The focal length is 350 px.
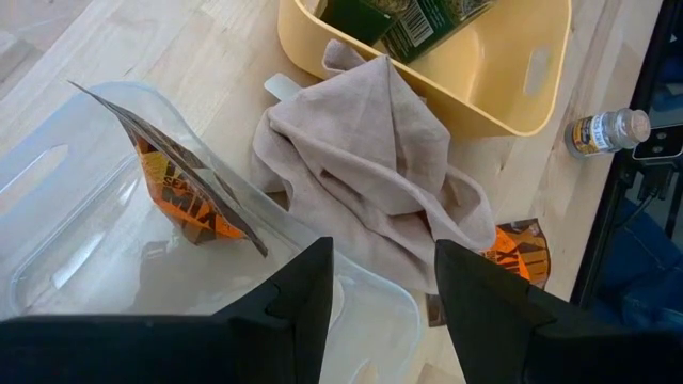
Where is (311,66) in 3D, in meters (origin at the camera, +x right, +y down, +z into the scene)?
(-0.024, -0.092, 0.244)

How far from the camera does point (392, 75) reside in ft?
0.632

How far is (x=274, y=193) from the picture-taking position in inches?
9.63

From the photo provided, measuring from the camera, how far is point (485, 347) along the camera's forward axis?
0.074m

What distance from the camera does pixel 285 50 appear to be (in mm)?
252

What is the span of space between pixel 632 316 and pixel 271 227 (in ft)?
2.322

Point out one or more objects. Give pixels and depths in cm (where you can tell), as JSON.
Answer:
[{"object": "orange-brown sachet", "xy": [184, 194], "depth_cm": 17.8}, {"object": "clear tray", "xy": [64, 182]}]

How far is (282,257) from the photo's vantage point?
25.0 centimetres

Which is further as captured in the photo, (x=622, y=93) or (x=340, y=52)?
(x=622, y=93)

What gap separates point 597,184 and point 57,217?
0.498 m

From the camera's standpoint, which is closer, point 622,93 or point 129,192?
point 129,192

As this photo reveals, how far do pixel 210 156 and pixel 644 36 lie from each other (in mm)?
566

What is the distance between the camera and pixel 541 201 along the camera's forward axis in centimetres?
35.7

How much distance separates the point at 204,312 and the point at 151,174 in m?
0.109

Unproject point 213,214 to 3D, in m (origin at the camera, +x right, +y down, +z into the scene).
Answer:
(-0.071, 0.010, 0.188)

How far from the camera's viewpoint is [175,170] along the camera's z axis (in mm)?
157

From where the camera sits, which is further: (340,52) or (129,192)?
(129,192)

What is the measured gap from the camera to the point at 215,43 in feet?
0.792
